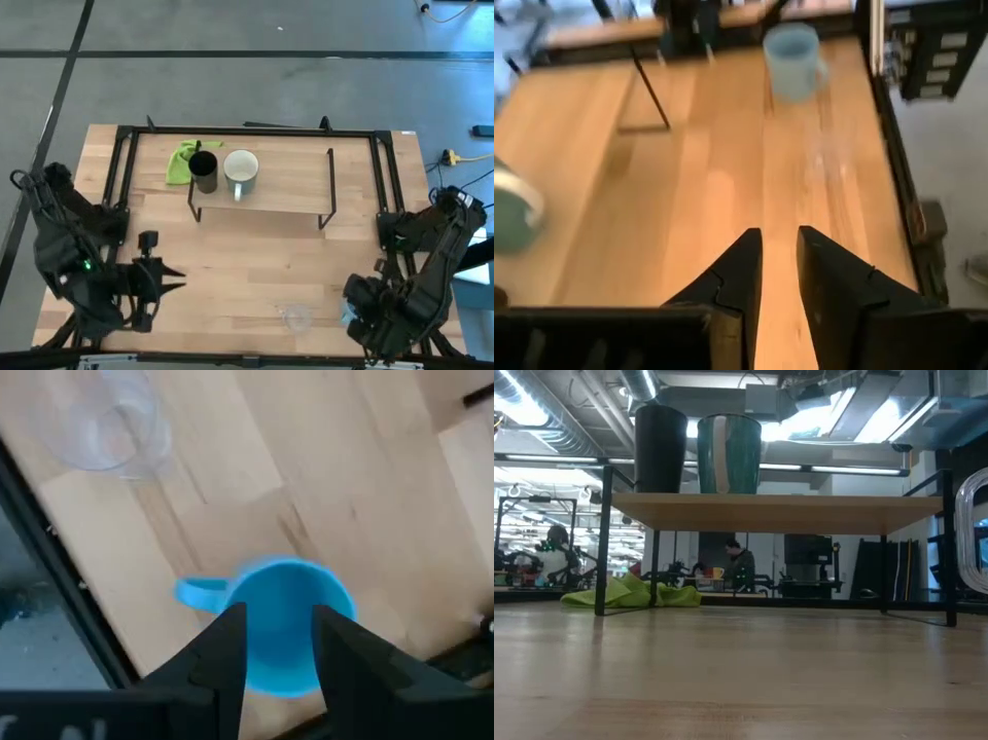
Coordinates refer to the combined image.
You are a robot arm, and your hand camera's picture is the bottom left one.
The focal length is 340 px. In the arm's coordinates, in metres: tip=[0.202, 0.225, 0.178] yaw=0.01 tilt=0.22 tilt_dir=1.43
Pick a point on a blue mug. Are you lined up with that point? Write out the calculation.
Blue mug: at (279, 627)
Where the gripper would land: (267, 570)
Gap right in the image ≈ 0.010 m
Gap up in the image ≈ -0.039 m
Image right, in the arm's axes = (cos(yaw), sin(yaw)) = (cos(0.01), sin(0.01)) = (1.000, 0.010)
Image up, in the arm's axes = (-sin(yaw), cos(yaw)) = (-0.010, 1.000)
Move = gap right × image right + gap up × image up = 0.010 × (1.000, 0.010) + (-0.039) × (-0.010, 1.000) = (0.010, -0.039) m
Target = tip + move = (0.202, 0.225) + (0.010, -0.039) = (0.212, 0.186) m
Distance to move = √(0.010² + (-0.039)²) = 0.040 m
Lined up (within 0.02 m)? 0.040 ≥ 0.02, so no
